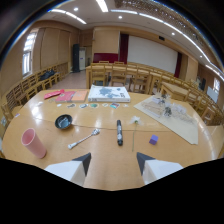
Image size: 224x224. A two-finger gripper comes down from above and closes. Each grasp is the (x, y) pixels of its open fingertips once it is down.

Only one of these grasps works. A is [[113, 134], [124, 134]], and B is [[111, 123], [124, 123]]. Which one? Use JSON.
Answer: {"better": "A", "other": "off_balance"}

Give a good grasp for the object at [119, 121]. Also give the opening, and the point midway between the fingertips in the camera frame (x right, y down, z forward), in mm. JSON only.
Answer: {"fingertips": [[114, 132], [123, 132]], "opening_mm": 41, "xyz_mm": [31, 86, 366]}

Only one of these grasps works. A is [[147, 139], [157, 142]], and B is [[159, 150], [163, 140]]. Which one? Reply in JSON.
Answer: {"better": "A", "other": "misses"}

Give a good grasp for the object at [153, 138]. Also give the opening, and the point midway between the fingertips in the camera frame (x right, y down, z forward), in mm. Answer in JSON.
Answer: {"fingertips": [[147, 138], [158, 143]], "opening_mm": 52, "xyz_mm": [175, 121, 332]}

